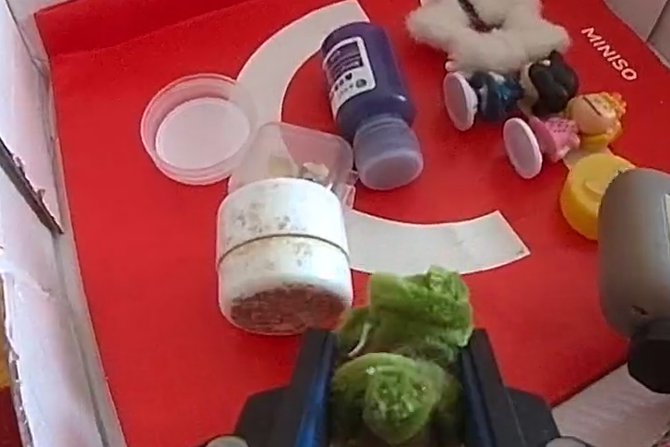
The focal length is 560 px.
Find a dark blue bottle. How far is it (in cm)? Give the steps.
Pixel: (368, 93)
Opposite edges: (333, 116), (409, 95)
Span in the image = sqrt((409 - 333)^2 + (116 - 95)^2) = 79 px
True span ≈ 2.6 cm
Distance from the camera = focal length * true span / span in the image = 560 * 2.6 / 79 = 18.4 cm
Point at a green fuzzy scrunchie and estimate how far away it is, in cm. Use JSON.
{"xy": [399, 383], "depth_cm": 9.2}
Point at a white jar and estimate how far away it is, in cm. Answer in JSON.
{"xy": [283, 251], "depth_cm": 13.2}
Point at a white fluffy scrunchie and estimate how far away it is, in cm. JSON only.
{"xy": [486, 23], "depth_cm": 22.9}
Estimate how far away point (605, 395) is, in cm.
14.0
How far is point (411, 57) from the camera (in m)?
0.222
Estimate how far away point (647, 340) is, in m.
0.106
